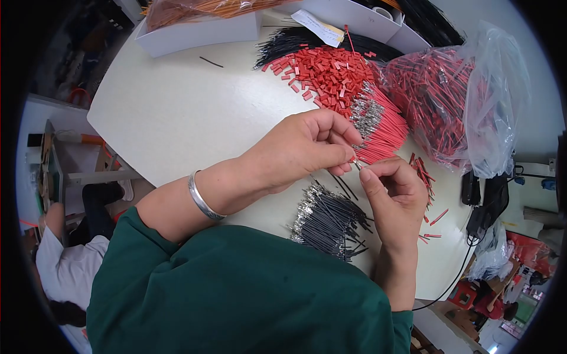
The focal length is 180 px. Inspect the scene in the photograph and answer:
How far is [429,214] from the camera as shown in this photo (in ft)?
0.935

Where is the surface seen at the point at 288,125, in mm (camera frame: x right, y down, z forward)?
(-5, -50, 175)

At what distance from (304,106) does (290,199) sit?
139 mm

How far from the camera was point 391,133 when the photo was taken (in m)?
0.246

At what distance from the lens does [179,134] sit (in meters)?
0.238

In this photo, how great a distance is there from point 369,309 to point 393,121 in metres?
0.272

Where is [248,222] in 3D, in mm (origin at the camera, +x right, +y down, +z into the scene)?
(-67, 68, 254)

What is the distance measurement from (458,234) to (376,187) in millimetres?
388

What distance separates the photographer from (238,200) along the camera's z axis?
0.596 ft

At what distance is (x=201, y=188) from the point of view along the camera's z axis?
0.585 feet

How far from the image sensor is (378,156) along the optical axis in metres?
0.266

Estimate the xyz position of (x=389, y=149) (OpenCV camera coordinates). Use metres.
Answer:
(0.154, -0.043, 0.259)

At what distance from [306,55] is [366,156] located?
185 mm

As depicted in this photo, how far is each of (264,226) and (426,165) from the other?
31.5 cm

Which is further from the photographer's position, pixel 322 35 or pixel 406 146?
pixel 406 146

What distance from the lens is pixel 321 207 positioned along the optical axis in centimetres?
24.7

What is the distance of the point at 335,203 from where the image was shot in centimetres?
25.3

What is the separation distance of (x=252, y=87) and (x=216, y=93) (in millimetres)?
57

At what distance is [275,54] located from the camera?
237mm
